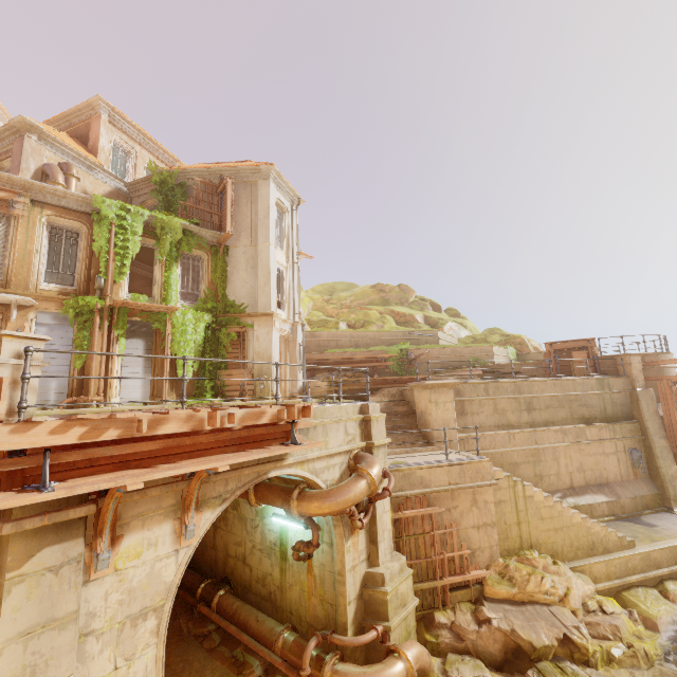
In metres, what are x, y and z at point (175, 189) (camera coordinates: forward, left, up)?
(18.92, 9.14, 8.31)

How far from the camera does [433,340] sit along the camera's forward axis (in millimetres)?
24406

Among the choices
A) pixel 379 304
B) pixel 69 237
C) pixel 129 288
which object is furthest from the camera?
pixel 379 304

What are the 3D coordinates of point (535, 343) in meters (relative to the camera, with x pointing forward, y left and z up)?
(26.75, -15.59, -0.38)

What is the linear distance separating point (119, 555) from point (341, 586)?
5108 millimetres

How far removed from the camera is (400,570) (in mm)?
8570

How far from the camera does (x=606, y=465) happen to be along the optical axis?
49.3 ft

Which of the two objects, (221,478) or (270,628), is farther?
(270,628)

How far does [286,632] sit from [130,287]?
22.5 meters

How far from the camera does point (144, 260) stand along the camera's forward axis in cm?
1986

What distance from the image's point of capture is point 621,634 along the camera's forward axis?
9211 mm

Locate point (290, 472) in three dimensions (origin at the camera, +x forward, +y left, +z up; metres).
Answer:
(6.91, 0.98, -2.73)

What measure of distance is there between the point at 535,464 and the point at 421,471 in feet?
23.7

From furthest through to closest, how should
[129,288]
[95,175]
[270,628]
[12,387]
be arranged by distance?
[129,288]
[95,175]
[270,628]
[12,387]

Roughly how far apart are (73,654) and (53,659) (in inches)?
7.5

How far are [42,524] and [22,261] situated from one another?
14031mm

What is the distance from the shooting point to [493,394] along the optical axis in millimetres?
14445

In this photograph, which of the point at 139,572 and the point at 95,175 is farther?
the point at 95,175

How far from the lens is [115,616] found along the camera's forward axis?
14.5 feet

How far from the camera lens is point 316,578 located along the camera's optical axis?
8.28 m

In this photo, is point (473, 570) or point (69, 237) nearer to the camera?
point (473, 570)

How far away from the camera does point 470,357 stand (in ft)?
72.3

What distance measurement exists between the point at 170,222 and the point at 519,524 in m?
18.9
